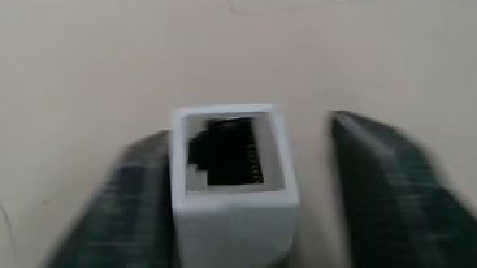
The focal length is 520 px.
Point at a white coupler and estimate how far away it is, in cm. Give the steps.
Location: (234, 203)
Opposite edges: (173, 218), (299, 209)
Span in pixels = √((299 − 173)² + (218 − 209)²) = 126 px
True span ≈ 2.0 cm
Depth = focal length × true span / span in pixels = 520 × 2.0 / 126 = 8.3 cm
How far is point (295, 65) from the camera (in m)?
0.14
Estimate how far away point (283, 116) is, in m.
0.13
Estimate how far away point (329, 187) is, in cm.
10.3
